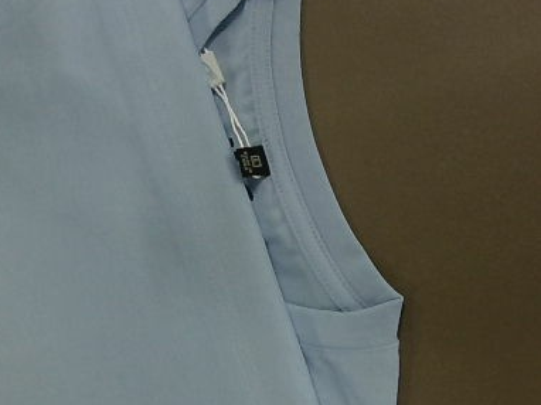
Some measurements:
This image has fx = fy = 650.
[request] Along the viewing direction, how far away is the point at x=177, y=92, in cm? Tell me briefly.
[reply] Relative to the camera, the point at x=177, y=92 sits at a depth of 32.7 cm.
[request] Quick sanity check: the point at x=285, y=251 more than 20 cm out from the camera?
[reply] Yes
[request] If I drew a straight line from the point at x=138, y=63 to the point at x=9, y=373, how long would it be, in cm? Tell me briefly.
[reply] A string stretched from the point at x=138, y=63 to the point at x=9, y=373 would measure 17.9 cm.
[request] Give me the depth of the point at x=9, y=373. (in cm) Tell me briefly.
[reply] In this image, the depth of the point at x=9, y=373 is roughly 35.8 cm.
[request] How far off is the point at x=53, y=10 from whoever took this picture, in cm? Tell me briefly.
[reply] The z-distance from the camera to the point at x=53, y=10 is 36.2 cm.
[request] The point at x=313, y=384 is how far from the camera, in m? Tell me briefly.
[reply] The point at x=313, y=384 has a depth from the camera of 0.293 m.
